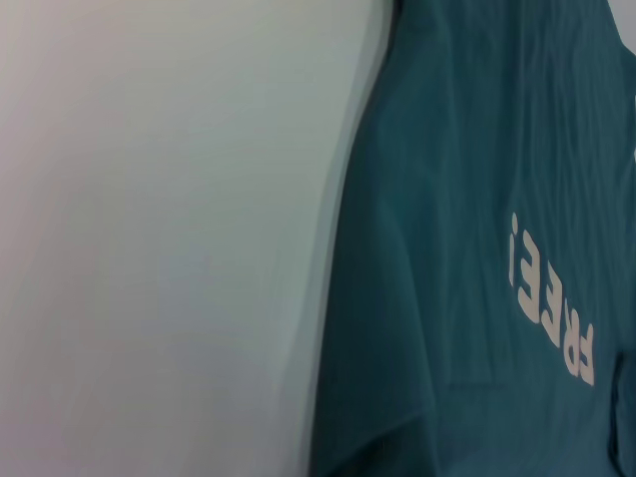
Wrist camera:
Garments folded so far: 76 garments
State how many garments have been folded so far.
76 garments
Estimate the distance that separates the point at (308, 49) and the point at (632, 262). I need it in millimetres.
The distance is about 499 mm.
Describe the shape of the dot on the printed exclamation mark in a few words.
Small and roundish, like an oval
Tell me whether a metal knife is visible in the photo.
No, there isn't one.
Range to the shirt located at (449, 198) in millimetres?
I'd estimate 288 mm.
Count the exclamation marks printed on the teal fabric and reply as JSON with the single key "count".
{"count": 1}
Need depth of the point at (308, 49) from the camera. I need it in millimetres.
Its depth is about 225 mm.
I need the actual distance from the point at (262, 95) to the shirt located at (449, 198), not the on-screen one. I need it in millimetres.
~122 mm
